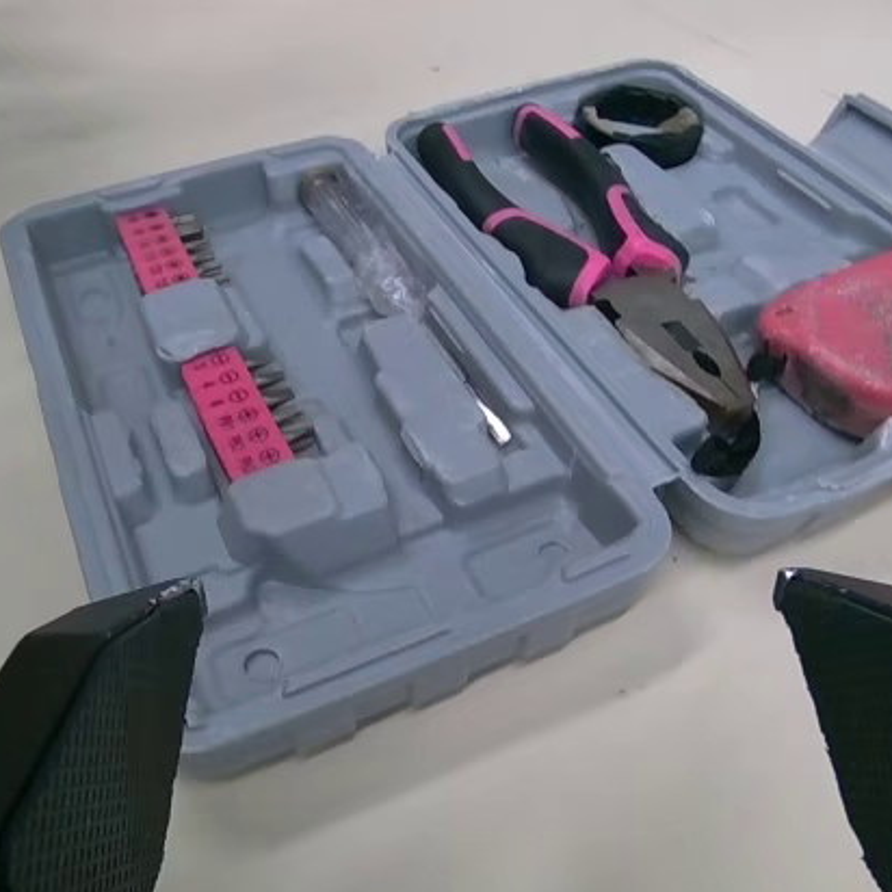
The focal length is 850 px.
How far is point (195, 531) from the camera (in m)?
0.19
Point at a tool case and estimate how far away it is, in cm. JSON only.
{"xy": [392, 563], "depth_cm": 18.7}
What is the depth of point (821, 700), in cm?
9.4
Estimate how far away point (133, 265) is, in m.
0.25
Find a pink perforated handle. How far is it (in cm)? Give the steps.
Pixel: (239, 423)
Opposite edges: (203, 428), (263, 398)
Size in the image = √((263 − 203)² + (428 − 398)²) = 67 px
Physical size ≈ 1.6 cm
Distance from the camera = focal length × physical size / size in the image = 850 × 1.6 / 67 = 20.3 cm
